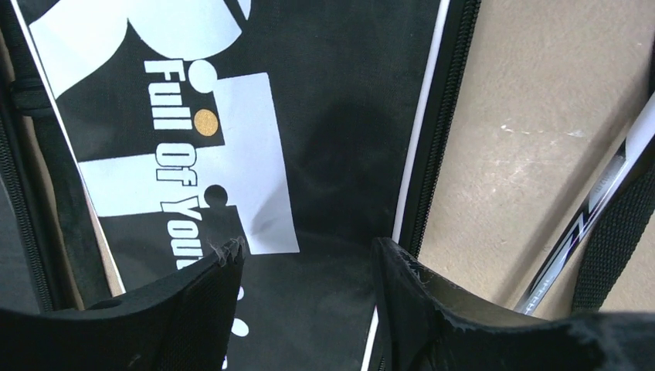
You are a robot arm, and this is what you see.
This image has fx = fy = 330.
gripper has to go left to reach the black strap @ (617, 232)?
no
